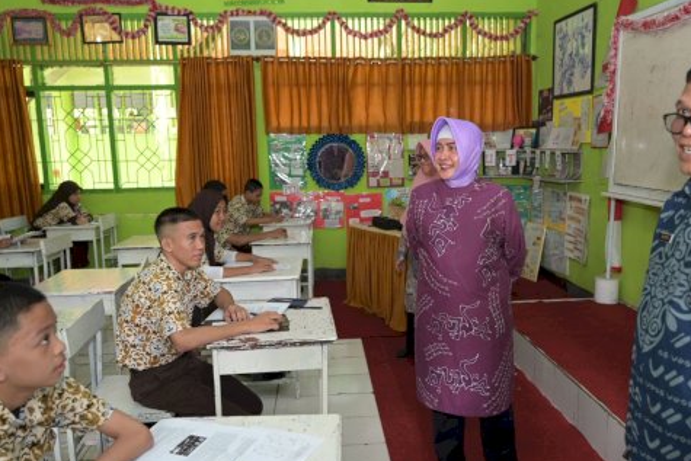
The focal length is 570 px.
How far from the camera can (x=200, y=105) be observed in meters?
5.89

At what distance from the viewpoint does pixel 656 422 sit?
3.80 ft

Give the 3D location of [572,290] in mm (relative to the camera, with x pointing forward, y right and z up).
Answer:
(4773, 1911, -502)

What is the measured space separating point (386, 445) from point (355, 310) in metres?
2.34

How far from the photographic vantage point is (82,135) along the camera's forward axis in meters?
6.10

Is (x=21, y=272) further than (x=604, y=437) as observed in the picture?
Yes

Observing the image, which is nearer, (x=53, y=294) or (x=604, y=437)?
(x=604, y=437)

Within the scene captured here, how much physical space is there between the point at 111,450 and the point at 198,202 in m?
2.24

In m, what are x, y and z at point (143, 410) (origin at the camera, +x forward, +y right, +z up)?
(2.16, -0.75, -0.67)

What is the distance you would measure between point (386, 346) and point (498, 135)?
9.78 ft

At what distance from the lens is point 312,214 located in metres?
6.20

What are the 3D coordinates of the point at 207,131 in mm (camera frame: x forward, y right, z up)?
(5948, -1413, 1014)

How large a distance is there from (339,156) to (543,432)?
3.89m

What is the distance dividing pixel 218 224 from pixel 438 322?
1.83m

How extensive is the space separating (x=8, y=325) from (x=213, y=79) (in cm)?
500

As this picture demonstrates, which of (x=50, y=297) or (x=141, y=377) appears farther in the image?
(x=50, y=297)

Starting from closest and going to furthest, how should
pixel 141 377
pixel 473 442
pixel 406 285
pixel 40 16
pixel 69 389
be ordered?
pixel 69 389 → pixel 141 377 → pixel 473 442 → pixel 406 285 → pixel 40 16

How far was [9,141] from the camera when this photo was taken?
19.2 ft

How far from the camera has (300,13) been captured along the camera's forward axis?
5.86 meters

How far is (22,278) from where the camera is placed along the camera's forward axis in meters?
5.98

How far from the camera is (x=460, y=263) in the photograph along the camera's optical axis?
197cm

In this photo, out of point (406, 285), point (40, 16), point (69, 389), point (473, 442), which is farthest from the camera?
point (40, 16)

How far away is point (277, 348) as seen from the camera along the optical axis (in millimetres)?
2164
